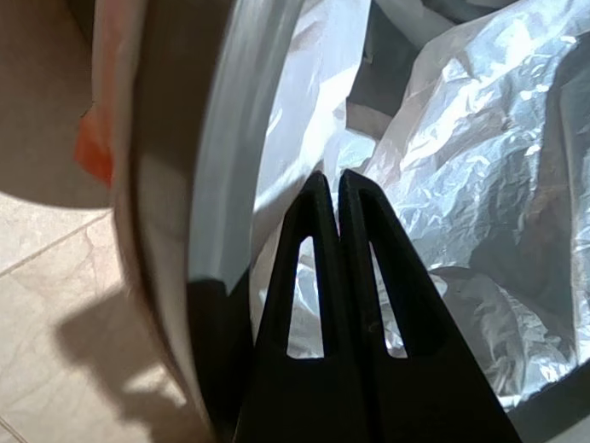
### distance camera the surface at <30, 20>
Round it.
roughly 29 cm

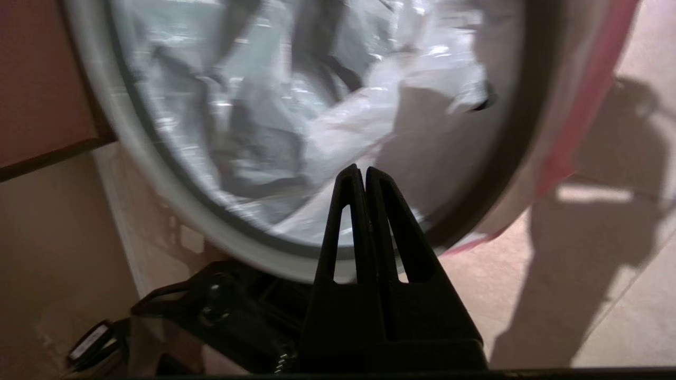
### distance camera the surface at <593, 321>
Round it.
roughly 43 cm

